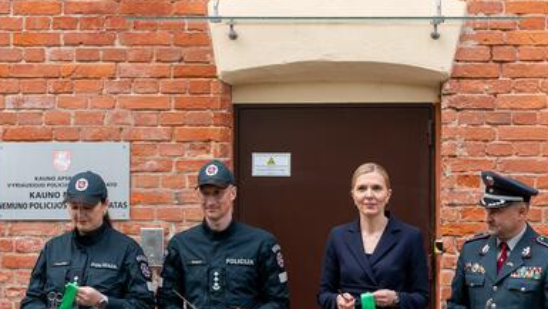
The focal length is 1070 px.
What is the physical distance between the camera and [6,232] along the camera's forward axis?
6.13m

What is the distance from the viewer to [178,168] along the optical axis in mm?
6050

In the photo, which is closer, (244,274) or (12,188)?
(244,274)

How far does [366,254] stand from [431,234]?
3.58 feet

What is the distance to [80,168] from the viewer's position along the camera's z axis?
239 inches

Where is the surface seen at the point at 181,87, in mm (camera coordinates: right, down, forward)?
(-513, -372, 6098)

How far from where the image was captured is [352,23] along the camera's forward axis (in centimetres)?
592

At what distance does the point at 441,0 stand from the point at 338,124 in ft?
2.99

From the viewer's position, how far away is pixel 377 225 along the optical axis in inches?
201

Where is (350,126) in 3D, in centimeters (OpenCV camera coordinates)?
(44, -16, 614)

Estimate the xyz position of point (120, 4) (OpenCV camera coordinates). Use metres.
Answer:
(-0.86, -0.83, 6.17)

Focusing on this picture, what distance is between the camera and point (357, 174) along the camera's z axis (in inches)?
201

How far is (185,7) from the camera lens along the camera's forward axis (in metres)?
6.12

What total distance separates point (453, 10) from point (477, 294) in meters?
1.76

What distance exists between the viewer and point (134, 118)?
6104 millimetres

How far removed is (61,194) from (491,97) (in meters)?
2.46

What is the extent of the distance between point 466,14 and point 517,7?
29 centimetres

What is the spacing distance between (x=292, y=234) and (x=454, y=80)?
1.26m

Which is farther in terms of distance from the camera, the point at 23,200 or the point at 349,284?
the point at 23,200

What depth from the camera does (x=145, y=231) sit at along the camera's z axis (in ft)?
19.7
